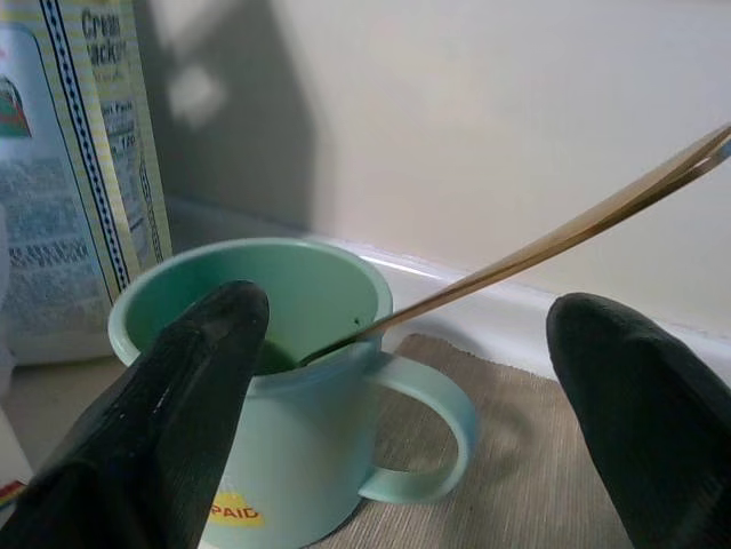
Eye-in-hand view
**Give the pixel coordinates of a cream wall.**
[480, 127]

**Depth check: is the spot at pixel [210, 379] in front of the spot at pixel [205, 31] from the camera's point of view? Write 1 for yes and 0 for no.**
1

